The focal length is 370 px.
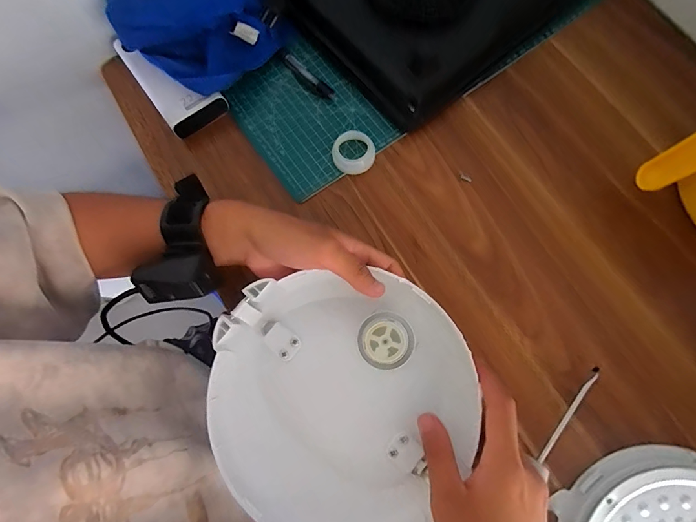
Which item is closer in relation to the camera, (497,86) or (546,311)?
(546,311)

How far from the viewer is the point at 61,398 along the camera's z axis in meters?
0.24

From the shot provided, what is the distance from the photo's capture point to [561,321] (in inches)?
14.06

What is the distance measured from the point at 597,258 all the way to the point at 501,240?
9.8cm

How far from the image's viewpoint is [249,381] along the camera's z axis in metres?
0.31

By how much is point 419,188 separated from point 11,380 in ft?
1.17

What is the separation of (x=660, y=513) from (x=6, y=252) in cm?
54.3

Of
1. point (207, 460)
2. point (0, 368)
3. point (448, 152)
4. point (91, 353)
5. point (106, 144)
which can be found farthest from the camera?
point (106, 144)

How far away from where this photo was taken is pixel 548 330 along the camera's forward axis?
0.35 m

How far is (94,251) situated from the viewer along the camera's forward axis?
31.4cm

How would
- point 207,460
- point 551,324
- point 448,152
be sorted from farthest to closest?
point 448,152 → point 551,324 → point 207,460

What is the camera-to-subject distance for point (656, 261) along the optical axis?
1.224 feet

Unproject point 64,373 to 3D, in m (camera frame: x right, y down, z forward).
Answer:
(-0.191, 0.076, 0.252)

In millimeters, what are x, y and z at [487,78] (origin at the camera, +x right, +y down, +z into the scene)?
(159, -208, 425)

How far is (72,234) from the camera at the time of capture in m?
0.30

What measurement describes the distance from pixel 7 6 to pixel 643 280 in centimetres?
64.6

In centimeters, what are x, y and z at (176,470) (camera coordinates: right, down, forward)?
(-12.9, 15.8, 28.2)

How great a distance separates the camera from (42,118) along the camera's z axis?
0.48 m

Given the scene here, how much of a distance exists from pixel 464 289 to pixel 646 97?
320mm

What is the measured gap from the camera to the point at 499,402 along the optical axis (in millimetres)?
258

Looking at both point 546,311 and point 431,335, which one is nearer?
point 431,335

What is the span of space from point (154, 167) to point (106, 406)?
257 mm

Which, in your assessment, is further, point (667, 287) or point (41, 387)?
point (667, 287)
